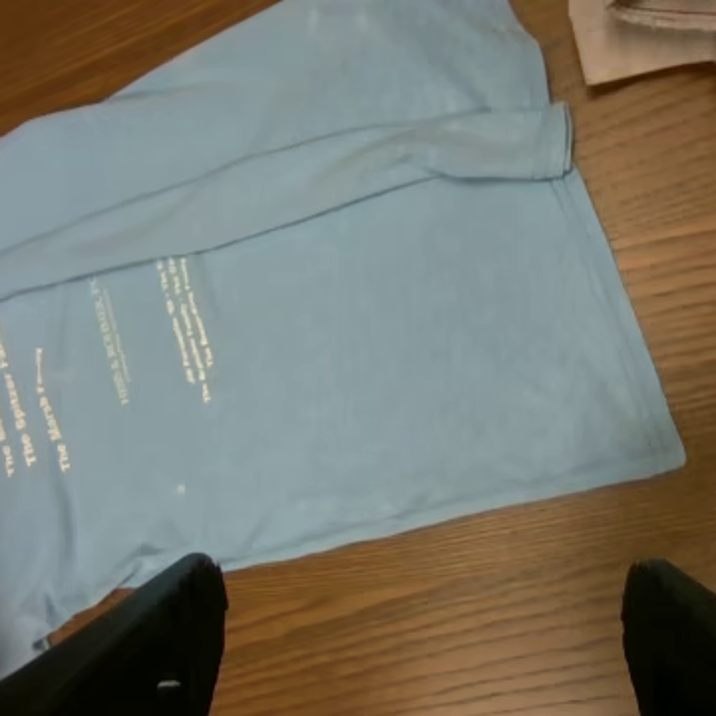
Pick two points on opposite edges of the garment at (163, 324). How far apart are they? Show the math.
Physical size ≈ 32.3 cm
Edge pixels: (92, 106), (241, 565)
Apparent size = √((241 - 92)² + (565 - 106)²) = 483 px
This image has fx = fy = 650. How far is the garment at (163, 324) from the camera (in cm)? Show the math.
Distance = focal length · physical size / apparent size = 650 · 32.3 / 483 = 43.5 cm
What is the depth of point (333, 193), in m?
0.387
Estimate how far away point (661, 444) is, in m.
0.335
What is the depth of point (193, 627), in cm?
8.4
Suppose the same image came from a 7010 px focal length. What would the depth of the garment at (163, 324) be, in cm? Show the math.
Distance = focal length · physical size / apparent size = 7010 · 32.3 / 483 = 468.8 cm
